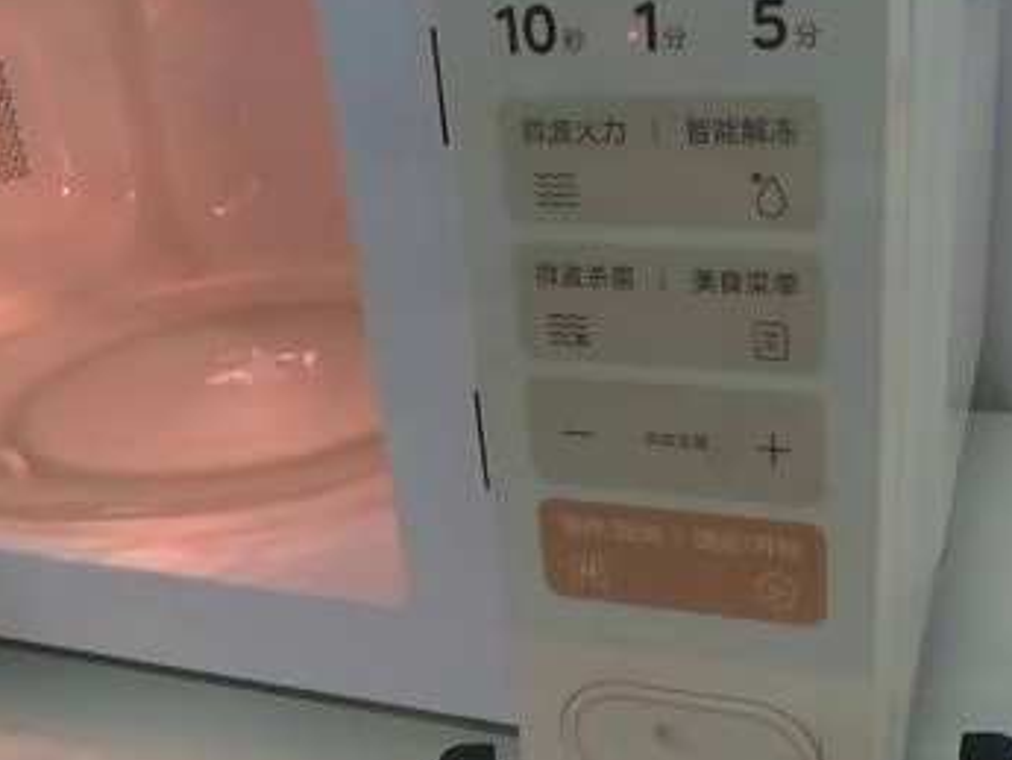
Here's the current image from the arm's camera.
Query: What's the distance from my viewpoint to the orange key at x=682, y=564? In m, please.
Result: 0.230m
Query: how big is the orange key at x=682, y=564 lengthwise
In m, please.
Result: 0.059m
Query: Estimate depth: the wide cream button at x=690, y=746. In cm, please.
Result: 24.8cm
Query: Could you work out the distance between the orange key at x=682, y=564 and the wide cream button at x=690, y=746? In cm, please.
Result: 4.5cm
